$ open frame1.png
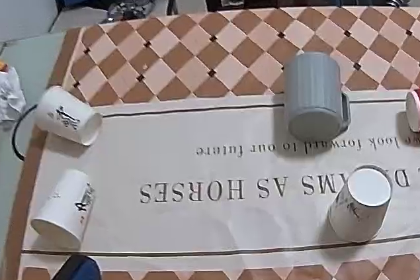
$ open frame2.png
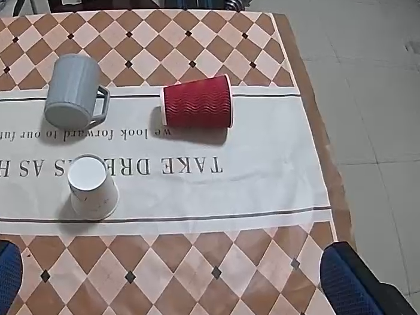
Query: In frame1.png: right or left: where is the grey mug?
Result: Right.
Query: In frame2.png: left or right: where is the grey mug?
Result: Left.
